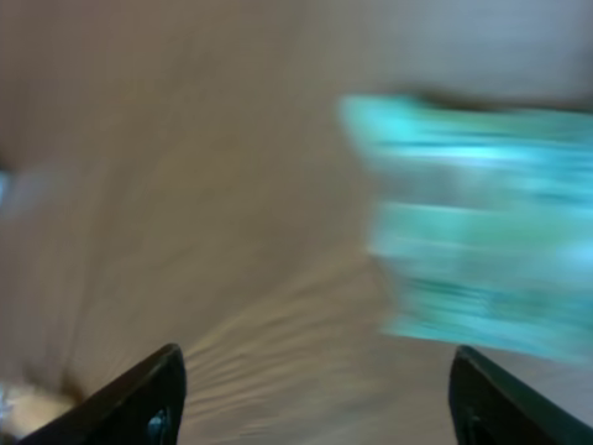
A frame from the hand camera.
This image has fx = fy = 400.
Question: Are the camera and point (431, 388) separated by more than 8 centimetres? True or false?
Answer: True.

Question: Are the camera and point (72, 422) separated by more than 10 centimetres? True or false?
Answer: False.

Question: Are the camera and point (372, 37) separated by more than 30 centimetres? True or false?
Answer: False.

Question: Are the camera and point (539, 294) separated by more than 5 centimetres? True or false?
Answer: True.

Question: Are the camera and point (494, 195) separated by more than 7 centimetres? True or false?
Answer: True.

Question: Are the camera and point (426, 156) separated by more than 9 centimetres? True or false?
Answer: True.

